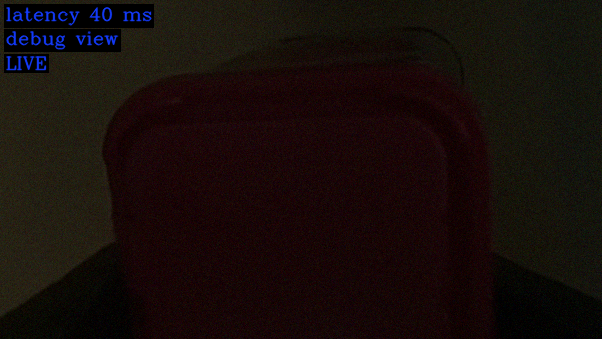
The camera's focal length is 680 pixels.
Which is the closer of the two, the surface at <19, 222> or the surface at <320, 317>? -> The surface at <320, 317>
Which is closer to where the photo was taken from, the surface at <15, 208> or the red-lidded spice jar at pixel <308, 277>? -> The red-lidded spice jar at pixel <308, 277>
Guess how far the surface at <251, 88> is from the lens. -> 7.5 centimetres
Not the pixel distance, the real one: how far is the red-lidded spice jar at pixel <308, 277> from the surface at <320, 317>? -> 0.5 centimetres
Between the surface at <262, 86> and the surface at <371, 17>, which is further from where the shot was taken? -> The surface at <371, 17>
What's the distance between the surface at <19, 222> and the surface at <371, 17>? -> 11.3 centimetres
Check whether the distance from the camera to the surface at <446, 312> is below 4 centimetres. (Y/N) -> N
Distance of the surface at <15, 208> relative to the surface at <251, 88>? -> 13.8 centimetres
